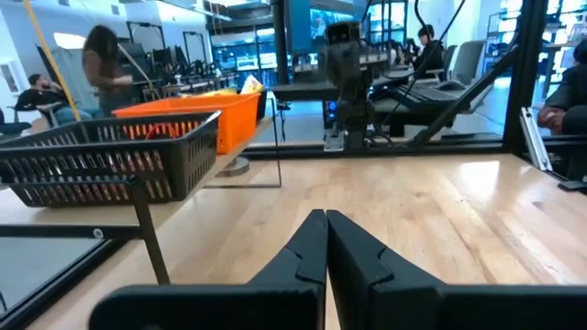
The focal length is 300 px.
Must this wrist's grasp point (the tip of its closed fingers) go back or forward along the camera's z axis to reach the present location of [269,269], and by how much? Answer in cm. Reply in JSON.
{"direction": "back", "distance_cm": 4.6}

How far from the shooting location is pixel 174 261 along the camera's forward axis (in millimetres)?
419

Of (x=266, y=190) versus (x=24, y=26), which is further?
(x=24, y=26)

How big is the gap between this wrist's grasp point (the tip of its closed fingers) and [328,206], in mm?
434

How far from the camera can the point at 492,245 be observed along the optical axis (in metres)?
0.393

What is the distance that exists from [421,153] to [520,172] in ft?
0.707

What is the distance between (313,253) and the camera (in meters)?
0.071

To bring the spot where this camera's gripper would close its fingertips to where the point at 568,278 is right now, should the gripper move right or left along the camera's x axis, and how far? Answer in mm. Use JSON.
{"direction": "right", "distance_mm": 293}

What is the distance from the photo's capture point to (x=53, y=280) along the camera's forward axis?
36.6 centimetres

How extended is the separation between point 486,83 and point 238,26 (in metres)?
4.082

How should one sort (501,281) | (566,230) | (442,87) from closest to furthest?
(501,281) < (566,230) < (442,87)

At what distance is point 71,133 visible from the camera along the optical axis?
0.303 metres

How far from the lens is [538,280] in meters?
0.328

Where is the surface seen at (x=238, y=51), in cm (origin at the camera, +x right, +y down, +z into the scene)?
(-82.0, -164.7, 419.3)

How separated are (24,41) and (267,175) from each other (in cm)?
462.7

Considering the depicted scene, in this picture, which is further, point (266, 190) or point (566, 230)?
point (266, 190)

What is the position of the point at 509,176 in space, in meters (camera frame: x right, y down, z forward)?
(0.431, 0.017, 0.593)

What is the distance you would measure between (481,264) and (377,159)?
0.422 m

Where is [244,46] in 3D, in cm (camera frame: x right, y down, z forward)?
(-72.7, -171.9, 417.8)

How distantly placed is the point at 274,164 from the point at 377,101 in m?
0.658

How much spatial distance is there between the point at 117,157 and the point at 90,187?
0.039 m

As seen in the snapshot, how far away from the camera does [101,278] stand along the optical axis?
396 mm

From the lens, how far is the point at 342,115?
72.7cm

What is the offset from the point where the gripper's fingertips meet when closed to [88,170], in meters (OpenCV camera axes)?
(-0.166, -0.018, 0.111)

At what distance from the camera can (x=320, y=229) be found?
86 mm

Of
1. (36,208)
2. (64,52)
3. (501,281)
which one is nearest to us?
(36,208)

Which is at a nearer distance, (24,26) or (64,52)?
(24,26)
